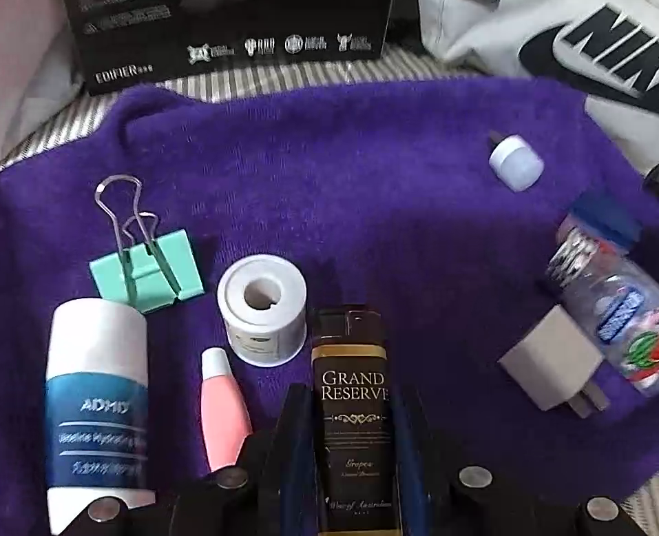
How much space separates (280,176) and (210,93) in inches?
3.92

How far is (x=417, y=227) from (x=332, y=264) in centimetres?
4.5

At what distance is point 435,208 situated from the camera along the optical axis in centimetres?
19.8

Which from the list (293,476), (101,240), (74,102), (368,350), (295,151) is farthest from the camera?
(74,102)

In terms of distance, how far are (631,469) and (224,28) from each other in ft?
1.04

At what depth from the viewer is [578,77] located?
21.6 centimetres

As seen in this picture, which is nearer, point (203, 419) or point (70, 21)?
point (203, 419)

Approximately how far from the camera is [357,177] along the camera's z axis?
203mm

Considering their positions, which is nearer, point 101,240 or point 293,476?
point 293,476

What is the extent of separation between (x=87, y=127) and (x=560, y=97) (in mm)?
294

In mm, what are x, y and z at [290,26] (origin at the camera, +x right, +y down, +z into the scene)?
(-27, -158, 244)

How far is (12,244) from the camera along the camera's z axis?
0.15 meters

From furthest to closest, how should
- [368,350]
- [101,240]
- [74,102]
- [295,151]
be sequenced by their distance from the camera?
[74,102], [295,151], [101,240], [368,350]

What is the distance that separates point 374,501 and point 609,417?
117mm

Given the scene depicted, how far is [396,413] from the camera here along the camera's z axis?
109mm

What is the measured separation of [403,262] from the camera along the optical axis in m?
0.18

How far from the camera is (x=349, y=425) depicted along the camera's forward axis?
11.2 cm

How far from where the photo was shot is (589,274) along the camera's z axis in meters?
0.15

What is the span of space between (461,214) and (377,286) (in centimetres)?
6.1

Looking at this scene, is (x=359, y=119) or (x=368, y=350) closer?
(x=368, y=350)

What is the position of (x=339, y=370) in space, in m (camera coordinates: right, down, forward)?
(0.003, 0.030, 0.122)

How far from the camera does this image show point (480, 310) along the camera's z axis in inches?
6.67

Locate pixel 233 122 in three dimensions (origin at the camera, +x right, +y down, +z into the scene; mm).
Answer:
(-45, -67, 184)
